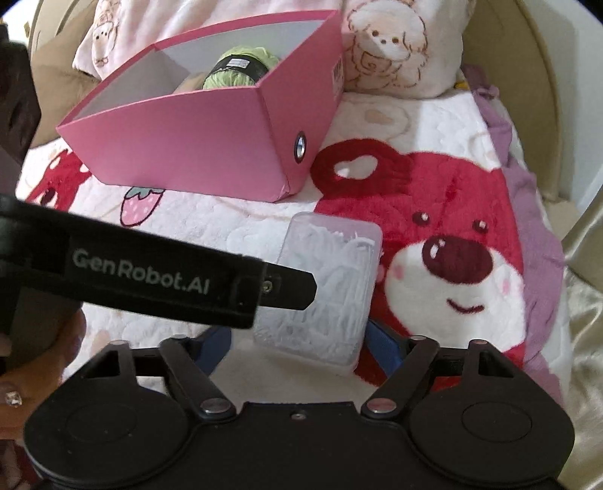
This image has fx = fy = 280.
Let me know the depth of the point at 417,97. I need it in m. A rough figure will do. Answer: around 0.28 m
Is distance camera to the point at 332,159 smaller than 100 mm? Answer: no
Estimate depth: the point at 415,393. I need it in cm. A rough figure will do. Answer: around 6 cm
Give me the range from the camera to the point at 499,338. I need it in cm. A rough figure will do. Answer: around 14 cm
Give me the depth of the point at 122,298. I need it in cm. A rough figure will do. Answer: around 6 cm
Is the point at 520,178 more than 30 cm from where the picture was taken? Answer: no
